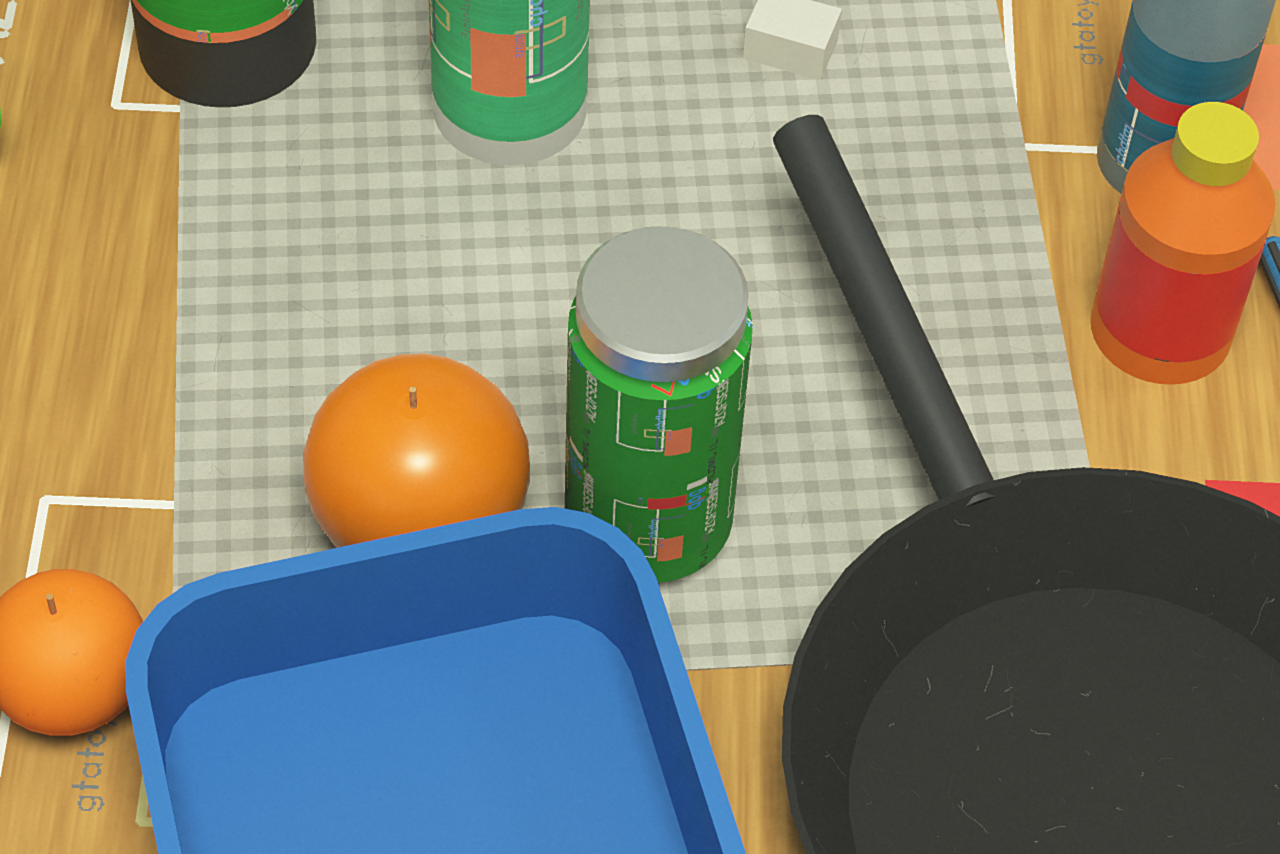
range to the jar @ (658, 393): 1002 millimetres
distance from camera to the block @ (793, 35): 1242 millimetres
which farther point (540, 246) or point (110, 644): Point (540, 246)
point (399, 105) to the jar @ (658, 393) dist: 288 millimetres
